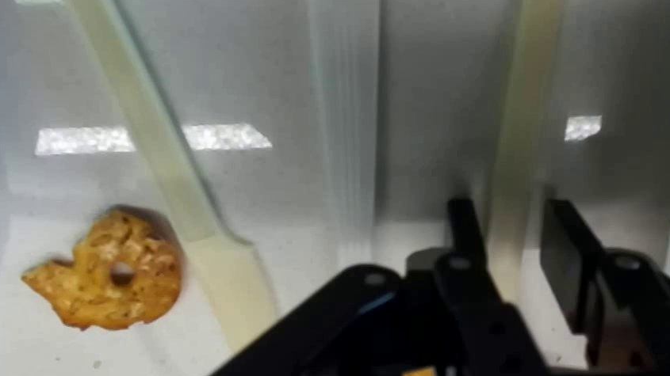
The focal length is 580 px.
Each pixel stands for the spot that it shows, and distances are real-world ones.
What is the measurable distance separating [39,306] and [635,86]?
17.7cm

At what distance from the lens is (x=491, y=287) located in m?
0.114

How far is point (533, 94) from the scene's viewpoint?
0.490 feet

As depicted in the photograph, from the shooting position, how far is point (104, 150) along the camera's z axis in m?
0.156

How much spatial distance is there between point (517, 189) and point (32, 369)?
15.3cm

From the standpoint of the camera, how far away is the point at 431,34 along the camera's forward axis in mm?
143

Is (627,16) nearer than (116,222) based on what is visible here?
Yes

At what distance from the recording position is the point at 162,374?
18.8 cm

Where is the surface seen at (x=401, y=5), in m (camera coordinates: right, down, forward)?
(0.016, -0.044, 0.140)

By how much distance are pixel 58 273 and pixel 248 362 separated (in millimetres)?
94

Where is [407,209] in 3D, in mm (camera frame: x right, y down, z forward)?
(21, 6, 164)

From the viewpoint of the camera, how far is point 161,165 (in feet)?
0.515

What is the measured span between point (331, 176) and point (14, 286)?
0.094 m

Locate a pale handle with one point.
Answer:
(526, 80)

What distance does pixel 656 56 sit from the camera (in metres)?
0.145

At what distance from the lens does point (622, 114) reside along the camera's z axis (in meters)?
0.152

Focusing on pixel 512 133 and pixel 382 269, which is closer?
pixel 382 269

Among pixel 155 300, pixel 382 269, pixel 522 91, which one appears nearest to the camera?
pixel 382 269
